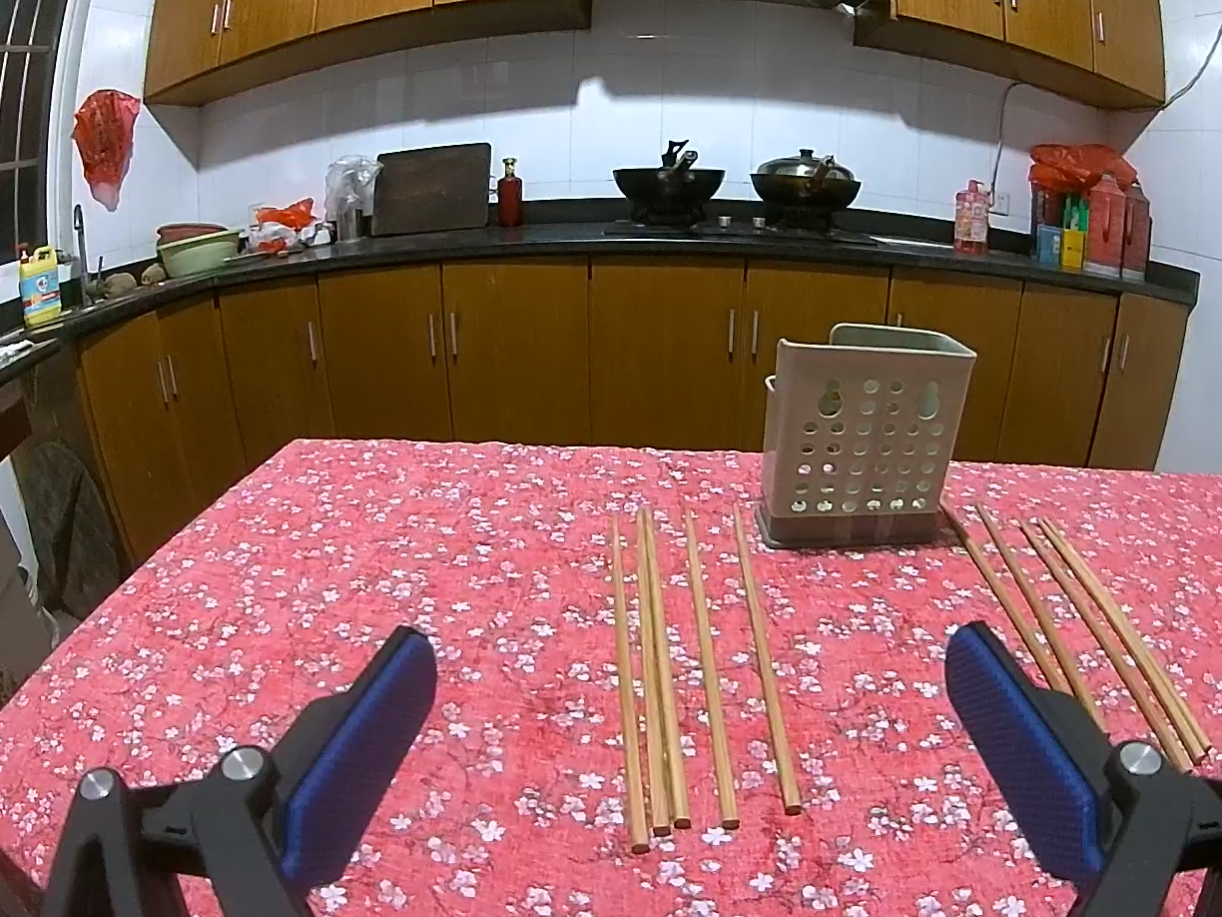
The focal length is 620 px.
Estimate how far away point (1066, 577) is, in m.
0.38
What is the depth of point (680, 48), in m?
1.67
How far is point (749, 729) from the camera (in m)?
0.27
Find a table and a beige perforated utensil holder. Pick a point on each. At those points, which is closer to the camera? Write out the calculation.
Table: at (298, 609), depth ≈ 31.0 cm
Beige perforated utensil holder: at (861, 449), depth ≈ 39.1 cm
Comparison: 31.0 < 39.1
Closer: table
